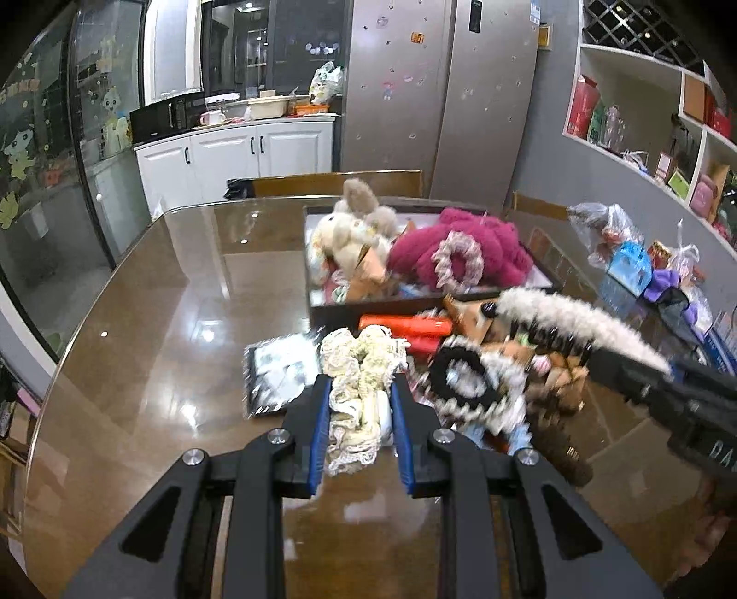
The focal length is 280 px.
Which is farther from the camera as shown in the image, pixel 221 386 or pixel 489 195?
pixel 489 195

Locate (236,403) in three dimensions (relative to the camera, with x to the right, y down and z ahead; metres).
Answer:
(-0.105, 0.080, 0.213)

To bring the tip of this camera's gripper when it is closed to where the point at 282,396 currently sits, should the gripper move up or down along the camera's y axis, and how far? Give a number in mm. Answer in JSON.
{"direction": "down", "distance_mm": 33}

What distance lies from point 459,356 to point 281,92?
1.955m

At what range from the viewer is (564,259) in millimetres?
445

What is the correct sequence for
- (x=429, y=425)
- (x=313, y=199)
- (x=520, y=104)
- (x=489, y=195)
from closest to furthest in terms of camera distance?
(x=429, y=425) < (x=313, y=199) < (x=520, y=104) < (x=489, y=195)

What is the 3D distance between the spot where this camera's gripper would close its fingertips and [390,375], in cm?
2.0

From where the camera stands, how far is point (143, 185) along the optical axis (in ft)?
4.809

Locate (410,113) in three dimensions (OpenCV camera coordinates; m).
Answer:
(0.215, -0.867, 1.026)

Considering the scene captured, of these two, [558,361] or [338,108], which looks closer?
[558,361]

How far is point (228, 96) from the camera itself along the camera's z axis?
134.5cm

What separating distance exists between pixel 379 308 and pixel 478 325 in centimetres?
9.2

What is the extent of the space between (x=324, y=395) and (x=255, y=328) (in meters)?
0.197

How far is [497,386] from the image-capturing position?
0.645ft

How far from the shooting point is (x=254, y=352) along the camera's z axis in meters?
0.244

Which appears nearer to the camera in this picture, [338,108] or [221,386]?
[221,386]

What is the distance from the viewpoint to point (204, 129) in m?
1.247

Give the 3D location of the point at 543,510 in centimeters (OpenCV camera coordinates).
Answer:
(4.3, 4.8, 4.3)

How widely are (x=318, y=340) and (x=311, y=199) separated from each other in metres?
0.363

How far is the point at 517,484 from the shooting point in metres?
0.056

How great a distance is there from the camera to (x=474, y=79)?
0.892 meters

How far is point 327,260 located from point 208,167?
1622 millimetres

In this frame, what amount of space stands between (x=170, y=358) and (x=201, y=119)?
1.834 metres

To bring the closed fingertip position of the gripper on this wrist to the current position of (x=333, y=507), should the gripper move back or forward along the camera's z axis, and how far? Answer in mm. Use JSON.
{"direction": "forward", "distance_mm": 31}

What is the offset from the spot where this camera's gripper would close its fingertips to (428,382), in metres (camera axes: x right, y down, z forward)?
(0.051, 0.021, 0.075)

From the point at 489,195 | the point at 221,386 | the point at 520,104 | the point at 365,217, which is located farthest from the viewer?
the point at 489,195

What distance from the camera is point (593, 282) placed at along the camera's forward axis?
0.397 meters
